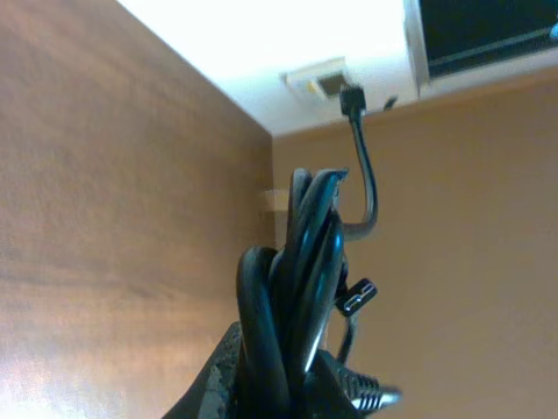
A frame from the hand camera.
Input: Is the spot at (158,221) out past 1100 millimetres from the camera? Return JSON.
Output: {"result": false}
Input: For this image, determine the depth of the spot at (429,75). Report lengths in millimetres. Return JSON.
Output: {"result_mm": 860}
Input: The spot at (345,165) further away than the spot at (119,265)? Return JSON.
Output: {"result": true}
Input: So is the spot at (512,284) further from the camera than 300 millimetres, would you say? Return JSON.
Output: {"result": true}
Input: What's the range from the camera to the spot at (94,290)? Report lengths in millimetres. Return JSON.
Output: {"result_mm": 444}
Input: How far back from the lens is the spot at (98,389)? Report lengths in millimetres. Return JSON.
Output: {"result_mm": 429}
